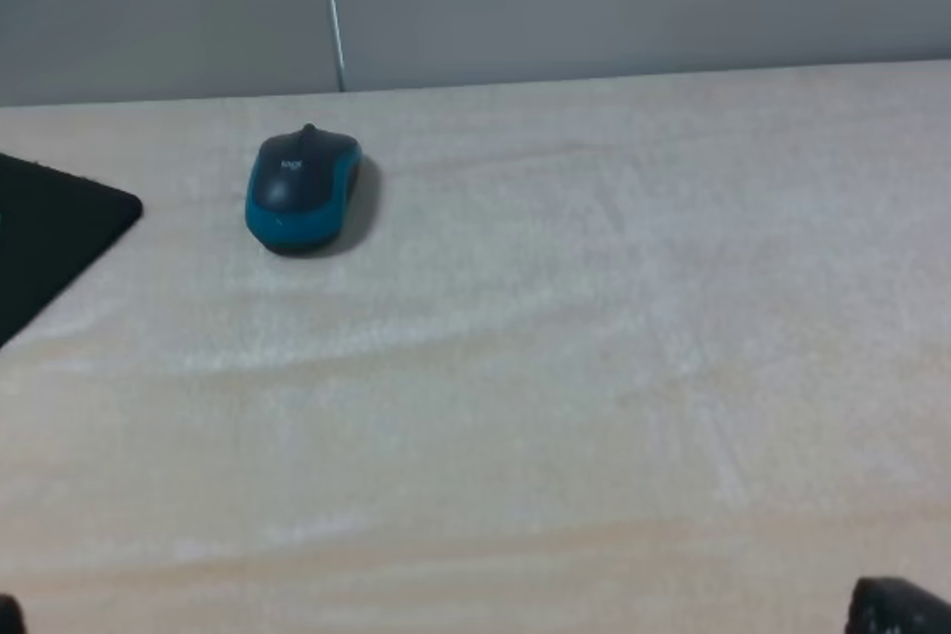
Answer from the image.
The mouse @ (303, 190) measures 5 cm across.
